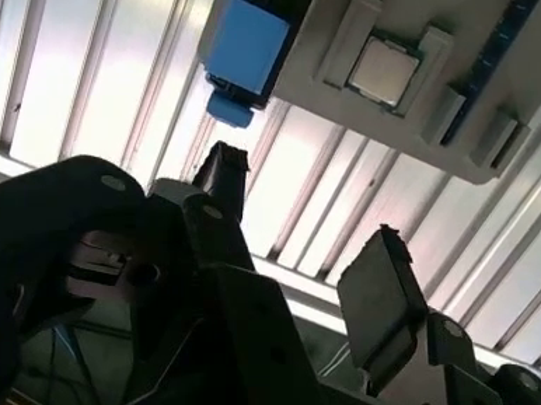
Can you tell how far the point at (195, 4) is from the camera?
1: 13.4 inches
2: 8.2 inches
1: 13.4 inches
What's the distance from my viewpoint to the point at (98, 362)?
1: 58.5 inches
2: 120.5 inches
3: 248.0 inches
1: 58.5 inches
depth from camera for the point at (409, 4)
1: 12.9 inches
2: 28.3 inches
1: 12.9 inches
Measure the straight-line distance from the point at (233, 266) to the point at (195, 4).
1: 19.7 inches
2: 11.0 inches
2: 11.0 inches
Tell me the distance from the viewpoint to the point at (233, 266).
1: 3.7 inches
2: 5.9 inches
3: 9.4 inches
1: 3.7 inches
